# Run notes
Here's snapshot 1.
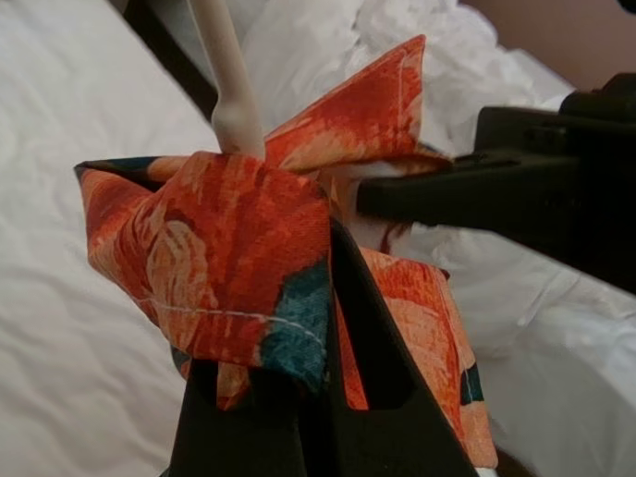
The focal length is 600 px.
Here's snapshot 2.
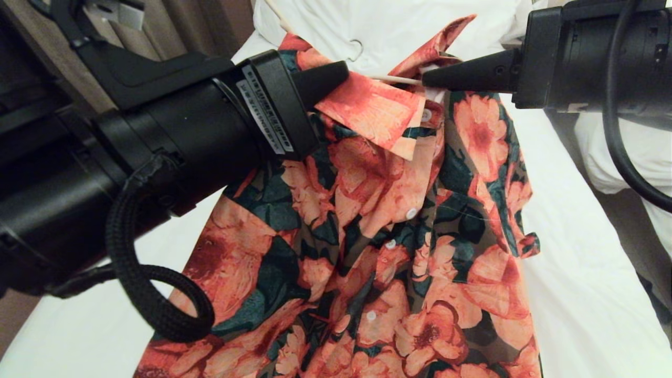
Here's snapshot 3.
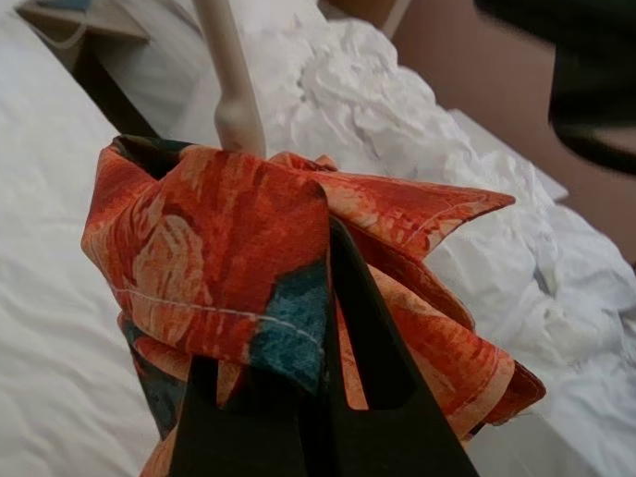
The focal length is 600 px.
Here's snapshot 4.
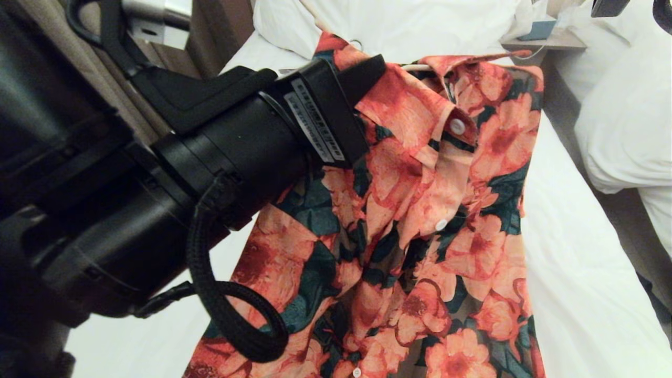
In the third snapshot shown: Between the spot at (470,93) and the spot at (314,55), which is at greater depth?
The spot at (470,93)

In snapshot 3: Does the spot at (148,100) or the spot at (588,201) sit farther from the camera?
The spot at (588,201)

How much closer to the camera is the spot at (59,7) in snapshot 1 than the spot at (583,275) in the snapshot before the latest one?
0.43 metres

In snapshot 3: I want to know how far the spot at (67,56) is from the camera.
Approximately 1.57 metres

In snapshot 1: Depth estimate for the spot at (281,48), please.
Approximately 1.37 metres

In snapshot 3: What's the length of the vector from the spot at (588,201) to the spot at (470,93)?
Approximately 0.64 metres

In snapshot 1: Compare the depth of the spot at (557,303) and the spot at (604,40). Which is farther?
The spot at (604,40)

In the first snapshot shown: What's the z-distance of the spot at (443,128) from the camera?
Approximately 1.27 metres

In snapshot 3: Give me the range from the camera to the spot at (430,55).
Approximately 2.71 metres

